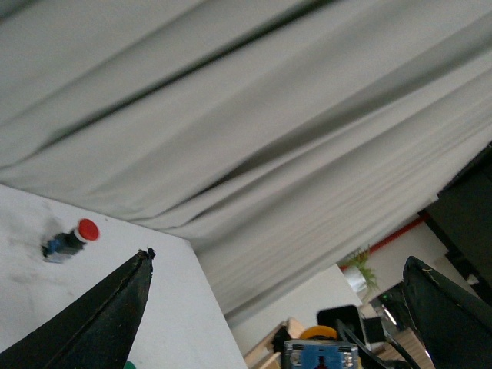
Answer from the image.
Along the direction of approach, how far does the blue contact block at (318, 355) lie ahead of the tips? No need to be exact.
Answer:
0.04 m
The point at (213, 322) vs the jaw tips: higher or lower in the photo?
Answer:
lower
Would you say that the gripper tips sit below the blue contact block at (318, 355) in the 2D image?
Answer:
no
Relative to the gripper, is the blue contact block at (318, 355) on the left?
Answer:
no
